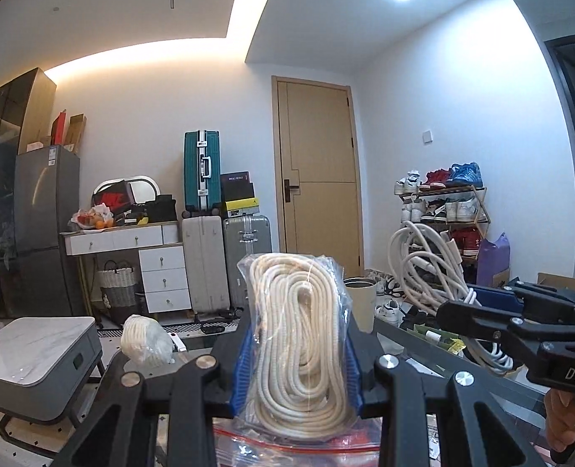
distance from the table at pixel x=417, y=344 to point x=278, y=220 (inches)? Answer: 79.5 inches
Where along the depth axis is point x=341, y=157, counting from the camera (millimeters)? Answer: 2598 millimeters
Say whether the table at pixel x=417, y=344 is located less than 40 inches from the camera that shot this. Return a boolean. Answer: true
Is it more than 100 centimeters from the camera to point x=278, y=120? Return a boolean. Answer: true
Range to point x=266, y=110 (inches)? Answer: 91.1 inches
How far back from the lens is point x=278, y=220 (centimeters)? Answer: 242.5 centimeters
